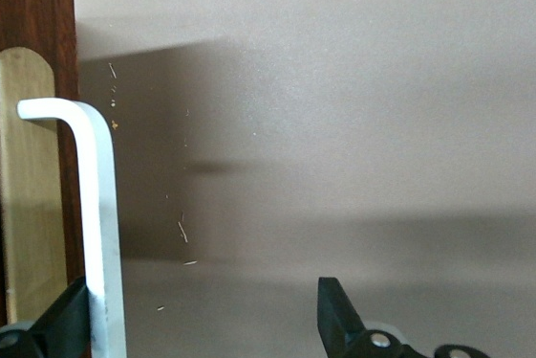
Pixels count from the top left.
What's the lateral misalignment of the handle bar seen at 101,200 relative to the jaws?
1.4in left.
